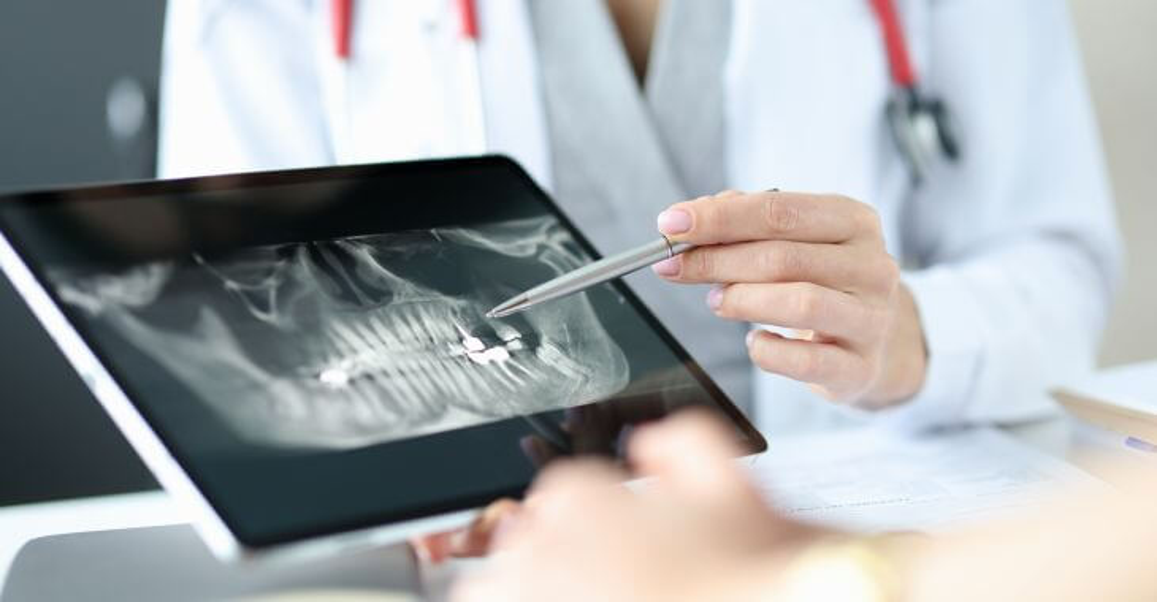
To grasp the silver ballpoint pen @ (x=591, y=274), what opening width is needed? Answer in millimetres.
8mm

